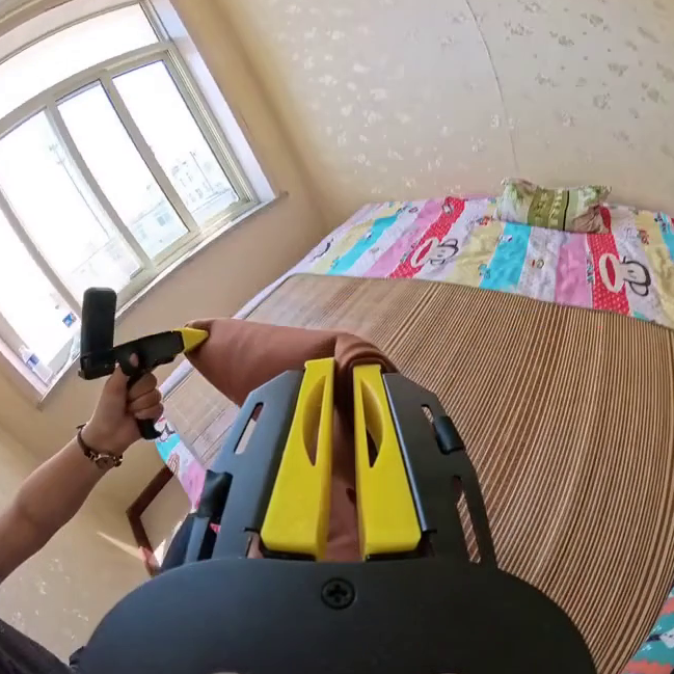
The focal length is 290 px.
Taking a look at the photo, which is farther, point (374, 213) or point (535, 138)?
point (374, 213)

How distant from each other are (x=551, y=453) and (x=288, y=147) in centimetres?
196.2

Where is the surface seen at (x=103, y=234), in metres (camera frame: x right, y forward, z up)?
(-1.178, 1.160, 0.556)

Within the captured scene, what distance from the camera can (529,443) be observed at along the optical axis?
38.8 cm

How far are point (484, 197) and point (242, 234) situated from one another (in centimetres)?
122.3

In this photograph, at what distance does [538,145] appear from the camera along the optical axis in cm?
84.6

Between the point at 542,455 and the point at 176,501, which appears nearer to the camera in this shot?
the point at 542,455

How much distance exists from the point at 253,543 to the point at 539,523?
44.1 cm

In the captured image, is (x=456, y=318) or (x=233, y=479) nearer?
(x=233, y=479)

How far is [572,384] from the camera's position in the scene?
1.389 ft

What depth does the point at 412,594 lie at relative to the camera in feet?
0.13

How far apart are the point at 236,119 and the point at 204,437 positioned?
1.67 metres

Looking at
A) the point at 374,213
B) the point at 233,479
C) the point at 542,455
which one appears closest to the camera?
the point at 233,479

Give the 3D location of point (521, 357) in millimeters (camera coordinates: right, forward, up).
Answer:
(369, 513, -34)

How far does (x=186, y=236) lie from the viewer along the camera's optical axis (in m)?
1.47

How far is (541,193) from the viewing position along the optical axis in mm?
852

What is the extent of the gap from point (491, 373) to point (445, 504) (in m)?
0.53

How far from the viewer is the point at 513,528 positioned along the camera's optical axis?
0.31 m

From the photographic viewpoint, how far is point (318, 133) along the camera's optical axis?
4.778ft

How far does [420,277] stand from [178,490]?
1.67 meters

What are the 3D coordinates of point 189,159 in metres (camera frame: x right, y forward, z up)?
(-0.865, 1.446, 1.078)

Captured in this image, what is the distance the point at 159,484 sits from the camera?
1.42 m

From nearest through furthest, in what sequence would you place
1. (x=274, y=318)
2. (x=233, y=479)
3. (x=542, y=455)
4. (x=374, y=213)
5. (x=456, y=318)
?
(x=233, y=479) < (x=542, y=455) < (x=456, y=318) < (x=274, y=318) < (x=374, y=213)
